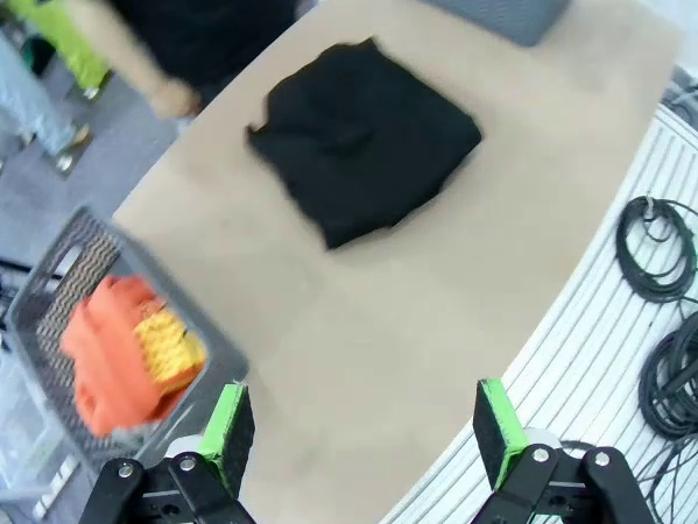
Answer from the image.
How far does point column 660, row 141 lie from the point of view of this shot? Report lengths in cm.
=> 63
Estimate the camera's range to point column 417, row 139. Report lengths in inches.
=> 19
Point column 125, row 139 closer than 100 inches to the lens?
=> yes
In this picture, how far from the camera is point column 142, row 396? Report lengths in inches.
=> 14
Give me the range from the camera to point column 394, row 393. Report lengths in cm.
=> 47
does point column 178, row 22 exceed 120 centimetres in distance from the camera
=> no
